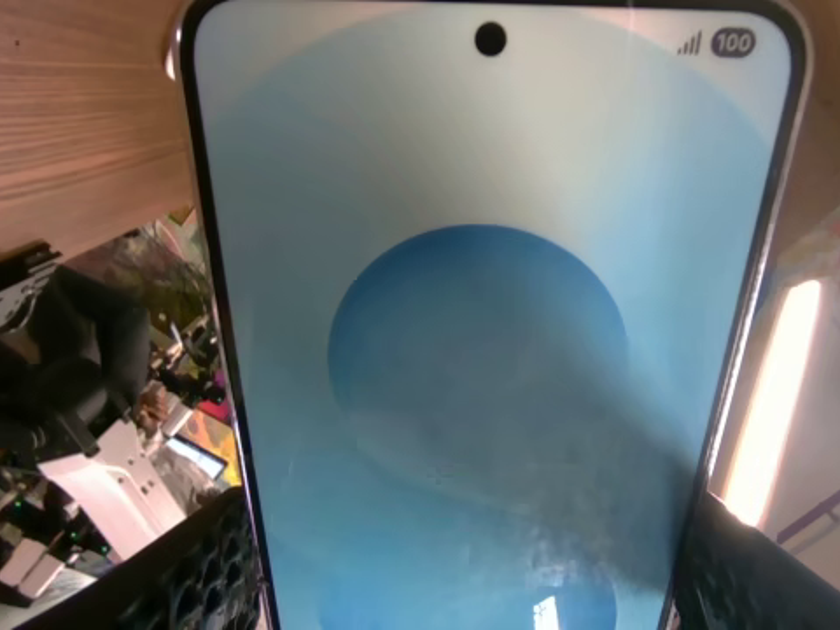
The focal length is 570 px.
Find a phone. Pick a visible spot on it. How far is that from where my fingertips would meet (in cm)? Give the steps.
Where the fingertips would meet: pixel (464, 517), depth ≈ 9.5 cm
Phone: pixel (490, 168), depth ≈ 6.8 cm
Ahead = object depth − fingertip depth = 6.8 − 9.5 = -2.7 cm
Right of the fingertips ≈ 0.3 cm
Down from the fingertips ≈ -5.1 cm
Total distance = √(ahead² + right² + down²) = √((-2.7)² + 0.3² + (-5.1)²) = 5.8 cm
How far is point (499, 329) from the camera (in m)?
0.076
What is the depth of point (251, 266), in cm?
7.2
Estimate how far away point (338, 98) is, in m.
0.066
